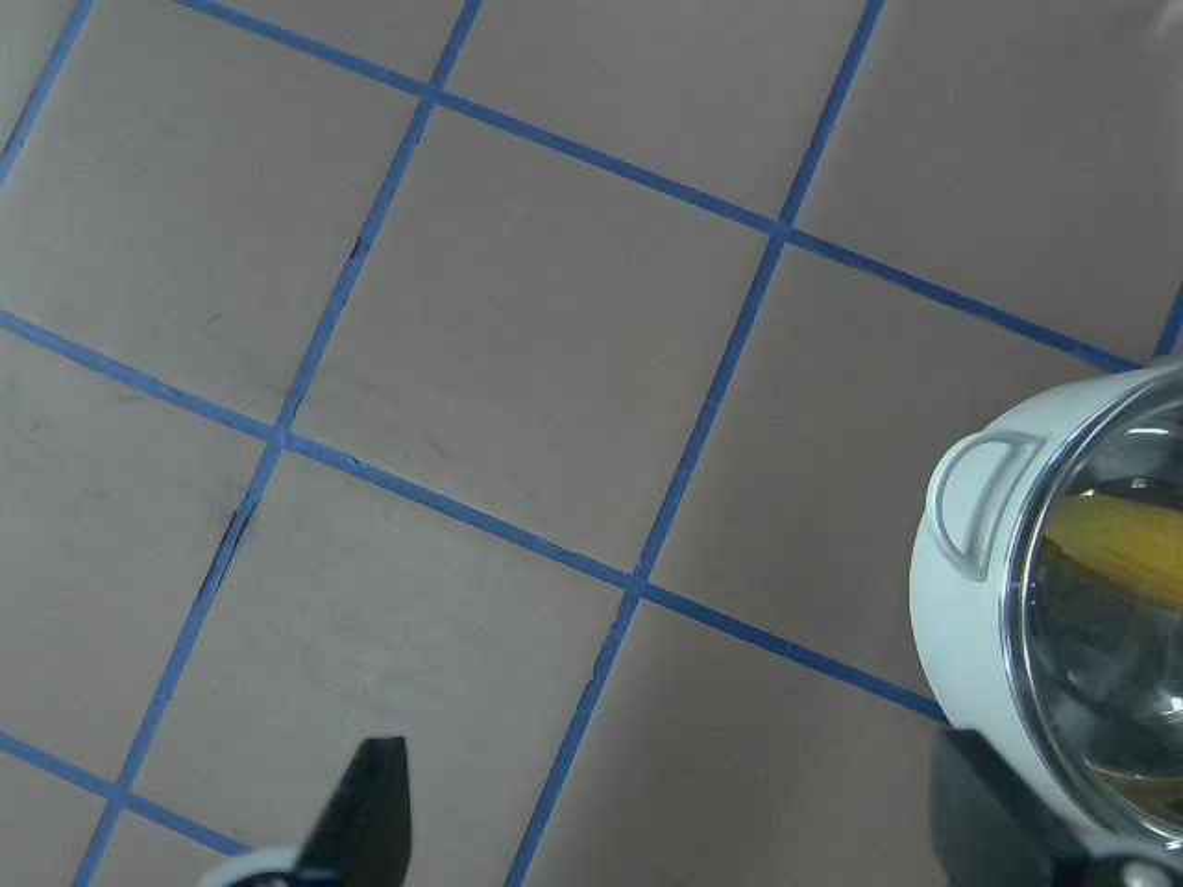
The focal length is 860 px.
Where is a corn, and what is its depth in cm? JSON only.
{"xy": [1122, 540], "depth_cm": 42.9}
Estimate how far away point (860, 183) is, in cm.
53.5
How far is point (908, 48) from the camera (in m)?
0.542
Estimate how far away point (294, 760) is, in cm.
51.6
